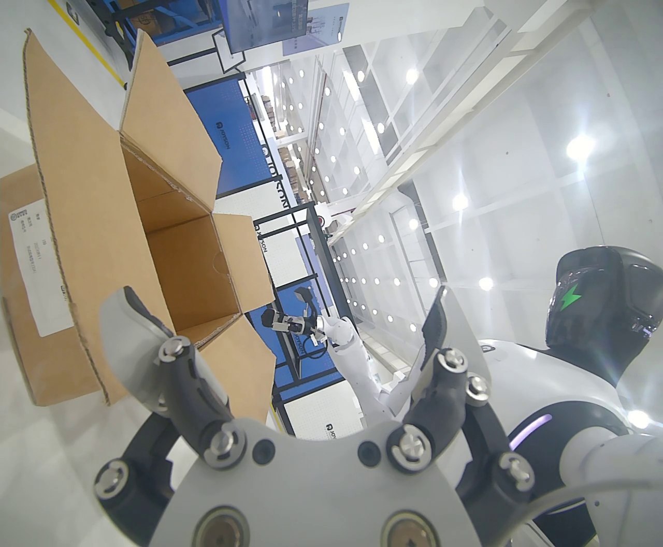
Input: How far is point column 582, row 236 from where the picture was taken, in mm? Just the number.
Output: 3410
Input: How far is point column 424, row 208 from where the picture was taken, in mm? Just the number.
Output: 5738
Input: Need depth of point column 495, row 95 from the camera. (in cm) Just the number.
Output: 393.2
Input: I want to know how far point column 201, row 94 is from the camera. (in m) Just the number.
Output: 3.073
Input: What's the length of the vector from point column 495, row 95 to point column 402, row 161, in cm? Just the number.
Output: 188.2
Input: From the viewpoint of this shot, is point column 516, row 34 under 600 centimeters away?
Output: yep
